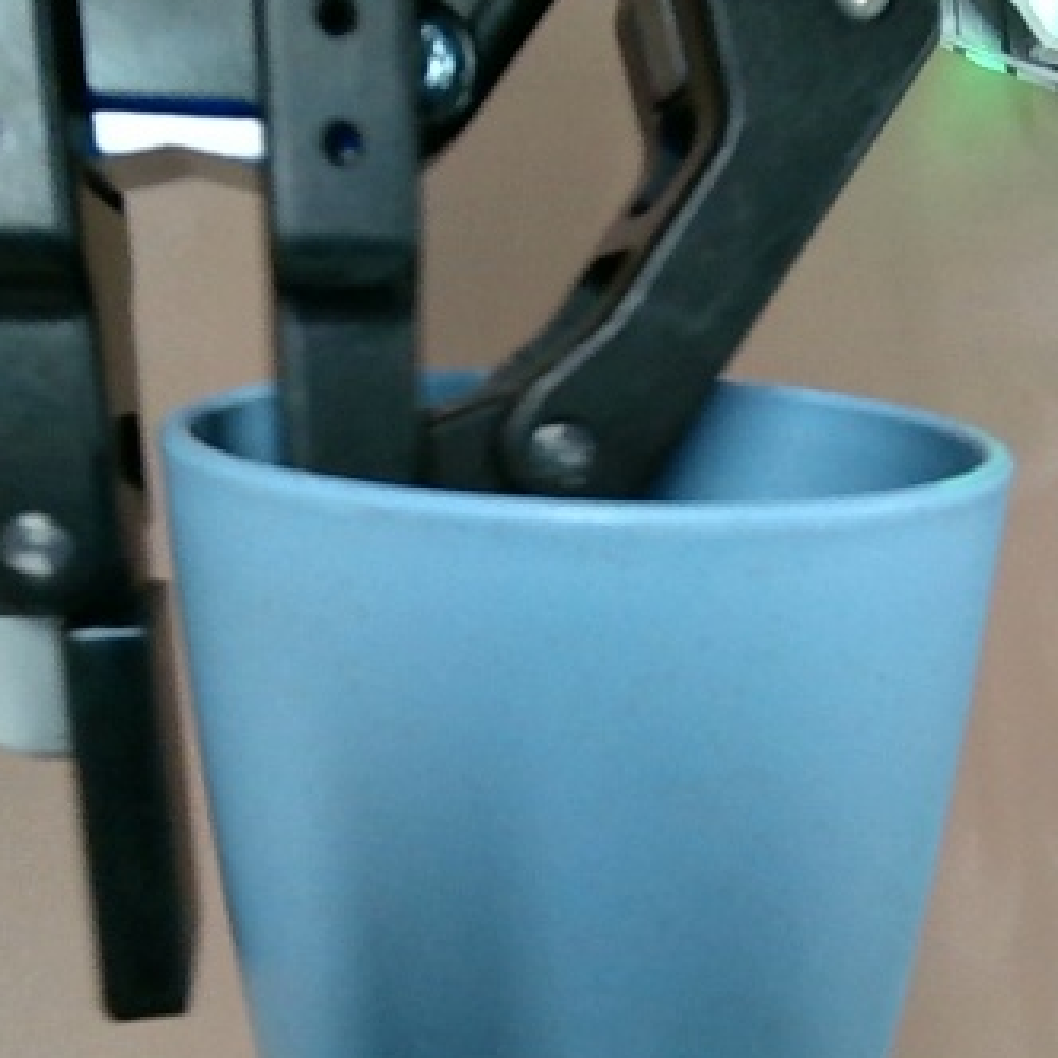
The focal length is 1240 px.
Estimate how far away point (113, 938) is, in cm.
11.3
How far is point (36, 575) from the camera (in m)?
0.098
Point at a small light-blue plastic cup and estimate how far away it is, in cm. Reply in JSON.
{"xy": [581, 782], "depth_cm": 8.6}
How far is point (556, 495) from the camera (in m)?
0.106
